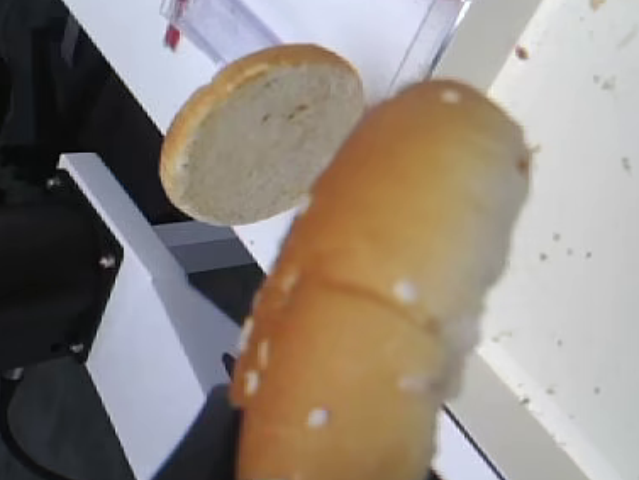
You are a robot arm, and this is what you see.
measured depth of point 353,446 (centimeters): 8.0
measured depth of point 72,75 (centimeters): 188.2
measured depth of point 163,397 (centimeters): 48.7
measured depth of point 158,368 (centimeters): 47.5
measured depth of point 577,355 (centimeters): 28.1
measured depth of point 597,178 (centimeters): 26.7
